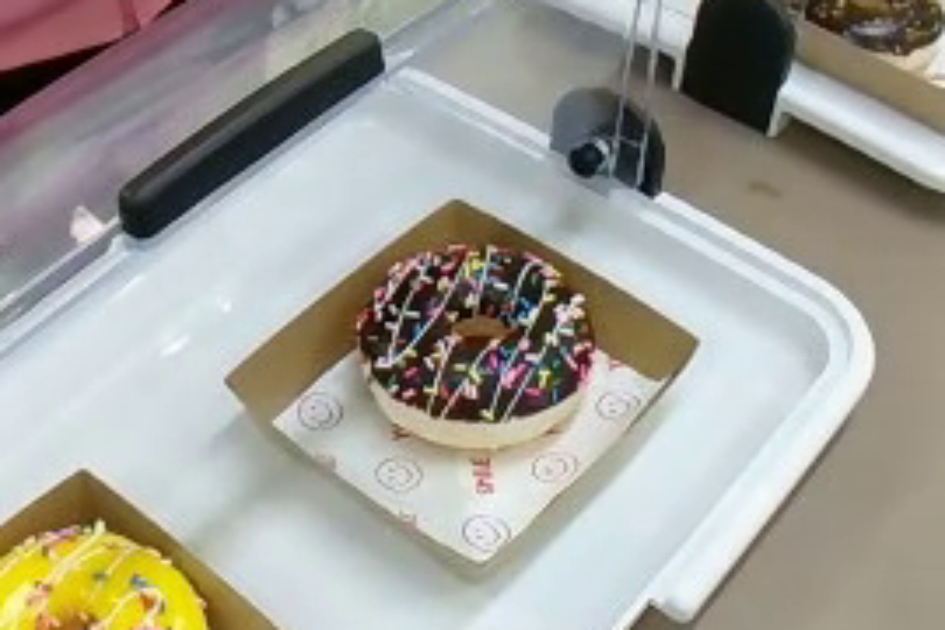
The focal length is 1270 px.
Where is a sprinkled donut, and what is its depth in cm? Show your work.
Location: (474, 337)
Endpoints: (358, 348), (593, 348)
Apparent size = 593 − 358 = 235 px
Physical size ≈ 9.1 cm
Depth = focal length × physical size ÷ apparent size = 1270 × 9.1 ÷ 235 = 49.2 cm
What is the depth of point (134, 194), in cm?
31.0
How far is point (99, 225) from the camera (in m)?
0.32
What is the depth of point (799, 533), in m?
0.48
